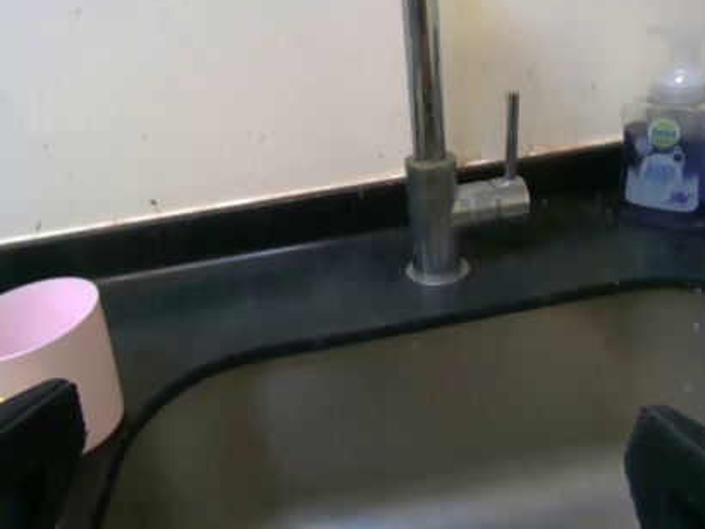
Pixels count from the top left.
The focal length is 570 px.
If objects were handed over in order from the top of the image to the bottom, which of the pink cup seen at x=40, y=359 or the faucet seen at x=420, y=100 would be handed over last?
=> The pink cup
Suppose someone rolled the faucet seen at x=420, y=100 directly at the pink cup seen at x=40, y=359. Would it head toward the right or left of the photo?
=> Left
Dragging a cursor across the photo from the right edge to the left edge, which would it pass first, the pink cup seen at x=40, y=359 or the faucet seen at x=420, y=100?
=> The faucet
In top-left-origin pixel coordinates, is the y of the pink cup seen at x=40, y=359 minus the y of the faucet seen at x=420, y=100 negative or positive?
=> Positive
